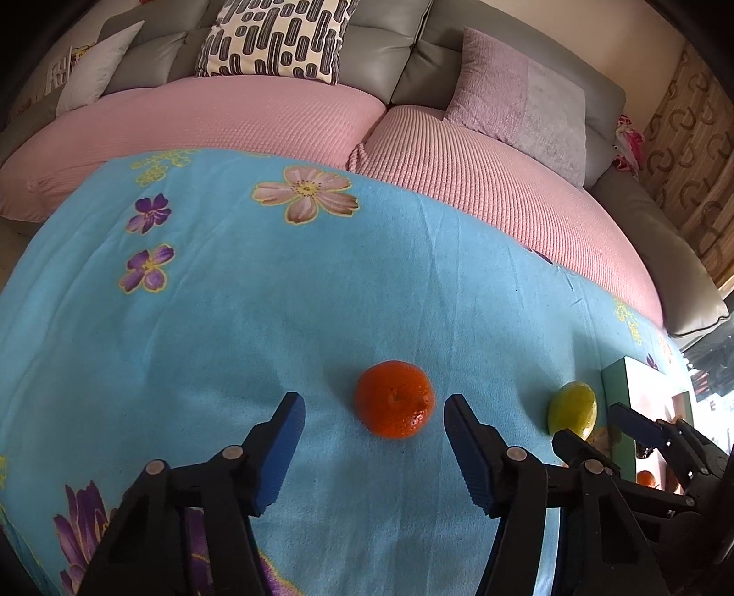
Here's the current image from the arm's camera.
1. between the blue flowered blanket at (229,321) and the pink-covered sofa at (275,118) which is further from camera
the pink-covered sofa
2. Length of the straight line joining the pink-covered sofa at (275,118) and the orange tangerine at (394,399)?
40.7 centimeters
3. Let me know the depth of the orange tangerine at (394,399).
12.4 centimeters
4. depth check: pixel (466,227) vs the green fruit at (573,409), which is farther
pixel (466,227)
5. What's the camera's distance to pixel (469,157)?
37.4 centimeters
